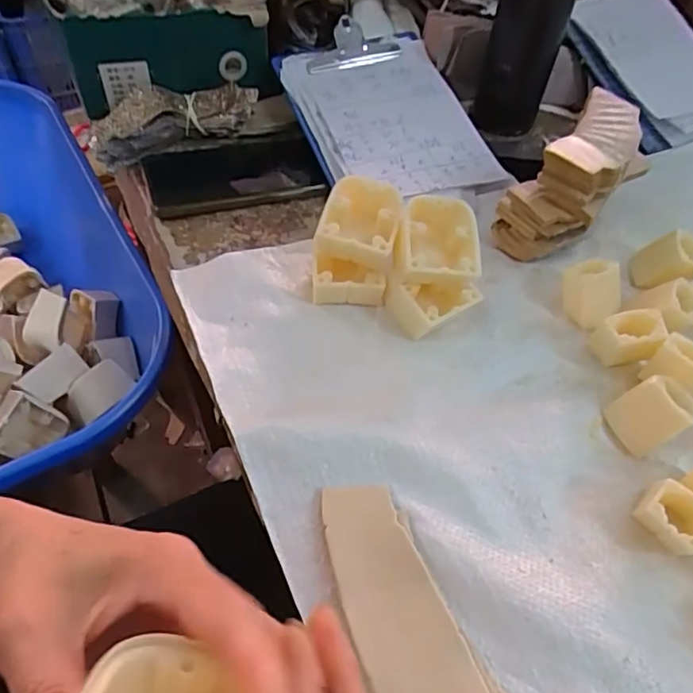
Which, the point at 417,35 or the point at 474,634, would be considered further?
the point at 417,35

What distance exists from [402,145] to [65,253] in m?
0.524

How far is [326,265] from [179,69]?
0.857 feet

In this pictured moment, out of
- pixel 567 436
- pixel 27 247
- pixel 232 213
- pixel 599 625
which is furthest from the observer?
pixel 27 247

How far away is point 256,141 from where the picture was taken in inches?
21.37

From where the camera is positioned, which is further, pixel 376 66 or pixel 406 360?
pixel 376 66

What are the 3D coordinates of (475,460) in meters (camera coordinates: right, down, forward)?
(0.076, 0.069, 0.328)

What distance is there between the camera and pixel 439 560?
0.291m

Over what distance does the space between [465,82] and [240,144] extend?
241 mm

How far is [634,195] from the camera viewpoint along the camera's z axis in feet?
1.702

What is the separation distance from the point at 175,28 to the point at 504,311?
36.6cm

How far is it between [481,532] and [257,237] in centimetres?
28.1

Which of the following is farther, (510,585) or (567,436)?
(567,436)

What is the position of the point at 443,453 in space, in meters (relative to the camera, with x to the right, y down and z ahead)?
(0.057, 0.064, 0.327)

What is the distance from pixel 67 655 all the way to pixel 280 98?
1.693 feet

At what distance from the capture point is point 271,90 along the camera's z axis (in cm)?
55.9

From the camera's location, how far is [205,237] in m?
0.449

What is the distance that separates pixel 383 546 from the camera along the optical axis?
0.290 meters

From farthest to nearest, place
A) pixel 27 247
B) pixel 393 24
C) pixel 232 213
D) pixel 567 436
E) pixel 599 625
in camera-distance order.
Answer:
pixel 27 247 → pixel 393 24 → pixel 232 213 → pixel 567 436 → pixel 599 625

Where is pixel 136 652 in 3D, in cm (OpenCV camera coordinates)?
(-6.5, 9.5, 16.8)

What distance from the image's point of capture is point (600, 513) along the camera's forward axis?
0.317m

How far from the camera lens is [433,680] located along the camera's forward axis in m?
0.252

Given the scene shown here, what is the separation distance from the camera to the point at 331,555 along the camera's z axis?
28.7cm
